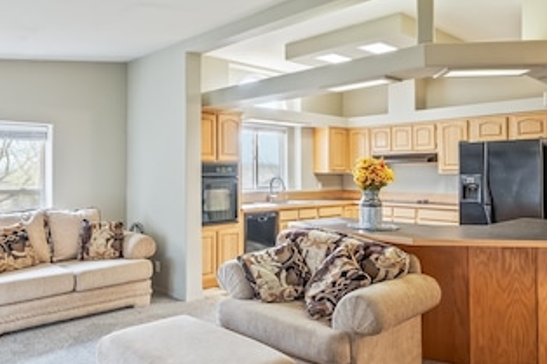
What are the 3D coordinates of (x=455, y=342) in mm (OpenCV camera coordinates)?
(1248, 1122, 3360)

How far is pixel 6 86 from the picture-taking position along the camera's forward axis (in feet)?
14.9

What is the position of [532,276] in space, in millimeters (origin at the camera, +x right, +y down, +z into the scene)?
(1717, 635, 3298)

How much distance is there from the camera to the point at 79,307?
3.96 meters

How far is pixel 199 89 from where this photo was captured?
4.69 m

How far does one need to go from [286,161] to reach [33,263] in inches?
168

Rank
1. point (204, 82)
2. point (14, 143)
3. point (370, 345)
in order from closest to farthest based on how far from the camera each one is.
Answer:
point (370, 345), point (14, 143), point (204, 82)

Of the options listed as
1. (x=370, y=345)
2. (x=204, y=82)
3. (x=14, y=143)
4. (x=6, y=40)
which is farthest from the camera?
(x=204, y=82)

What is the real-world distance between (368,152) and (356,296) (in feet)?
16.5

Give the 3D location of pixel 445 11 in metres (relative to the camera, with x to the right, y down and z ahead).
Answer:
(1.70, -1.73, 4.86)

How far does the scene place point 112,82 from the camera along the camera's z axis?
5.30 meters

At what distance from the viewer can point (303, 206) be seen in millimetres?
6314

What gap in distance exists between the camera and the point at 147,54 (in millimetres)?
5034

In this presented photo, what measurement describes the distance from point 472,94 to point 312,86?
3.45 meters

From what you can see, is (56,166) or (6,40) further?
(56,166)

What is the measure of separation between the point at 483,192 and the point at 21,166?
5.22 metres

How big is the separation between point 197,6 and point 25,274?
2653mm

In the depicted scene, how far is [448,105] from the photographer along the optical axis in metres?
6.79

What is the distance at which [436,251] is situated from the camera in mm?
3428

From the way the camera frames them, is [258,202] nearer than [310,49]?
No

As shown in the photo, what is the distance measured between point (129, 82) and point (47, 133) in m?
1.13

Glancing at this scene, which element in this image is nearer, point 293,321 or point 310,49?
point 293,321

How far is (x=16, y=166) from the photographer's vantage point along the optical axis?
472 cm
